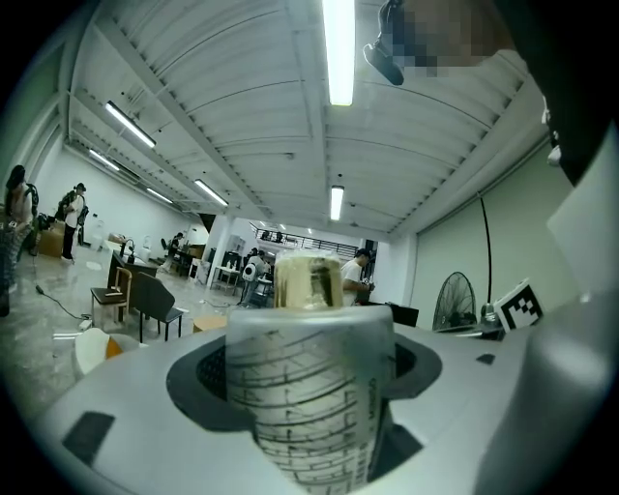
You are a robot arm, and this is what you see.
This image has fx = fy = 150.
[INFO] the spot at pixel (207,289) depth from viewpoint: 4.3 meters
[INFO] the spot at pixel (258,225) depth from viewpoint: 5.9 meters
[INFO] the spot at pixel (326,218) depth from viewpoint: 4.4 meters
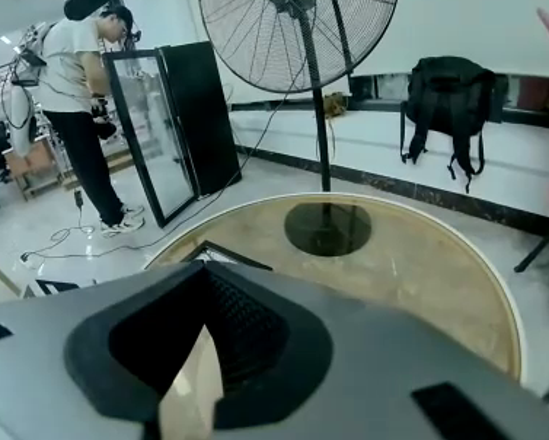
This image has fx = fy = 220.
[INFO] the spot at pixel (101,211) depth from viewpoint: 1.3 meters
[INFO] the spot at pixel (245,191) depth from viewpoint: 1.7 meters
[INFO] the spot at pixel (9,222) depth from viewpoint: 1.5 meters
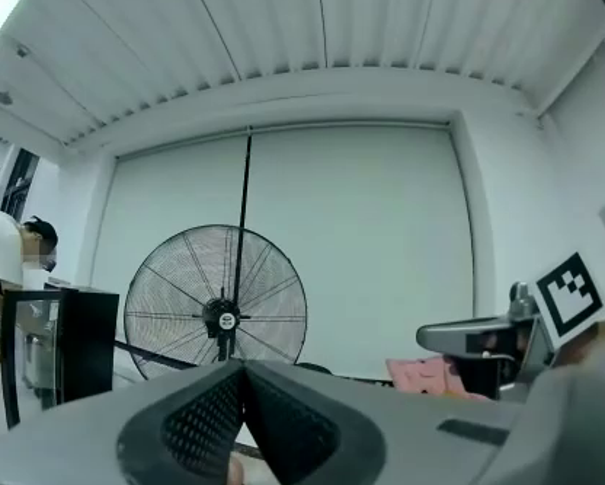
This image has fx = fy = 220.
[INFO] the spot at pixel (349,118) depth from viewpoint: 2.0 meters
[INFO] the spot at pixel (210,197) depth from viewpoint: 2.0 meters
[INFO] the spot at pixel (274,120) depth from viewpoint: 2.0 meters
